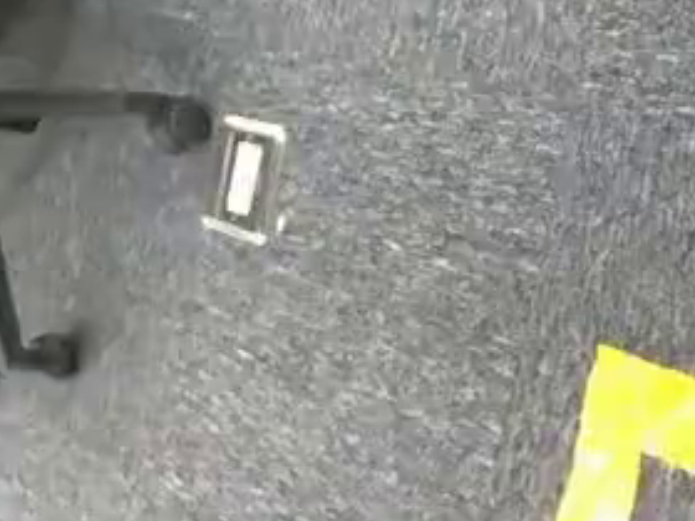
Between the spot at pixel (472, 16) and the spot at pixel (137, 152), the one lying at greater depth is the spot at pixel (137, 152).
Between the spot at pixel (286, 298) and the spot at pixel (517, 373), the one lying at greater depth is the spot at pixel (286, 298).
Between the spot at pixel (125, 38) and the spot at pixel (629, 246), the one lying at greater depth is the spot at pixel (125, 38).
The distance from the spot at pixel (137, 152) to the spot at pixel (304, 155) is 25.0 cm.
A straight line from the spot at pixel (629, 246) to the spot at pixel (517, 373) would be 11.5 cm long.
